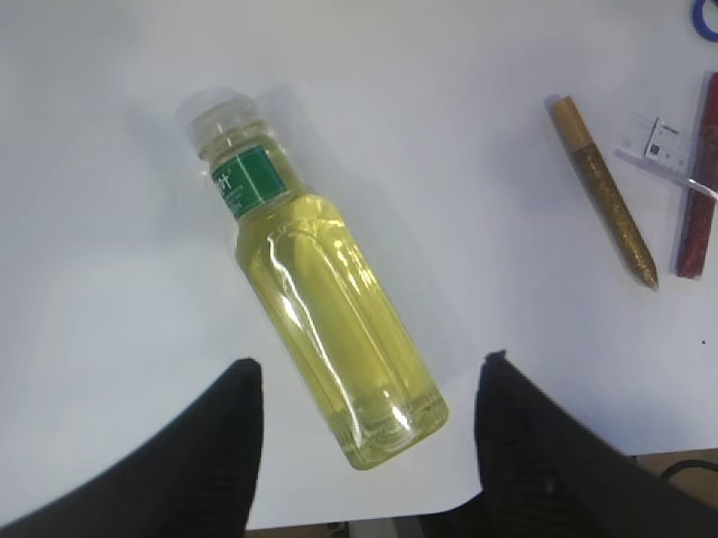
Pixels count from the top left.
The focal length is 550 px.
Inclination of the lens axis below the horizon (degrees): 86 degrees
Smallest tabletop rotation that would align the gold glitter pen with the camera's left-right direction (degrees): 63 degrees
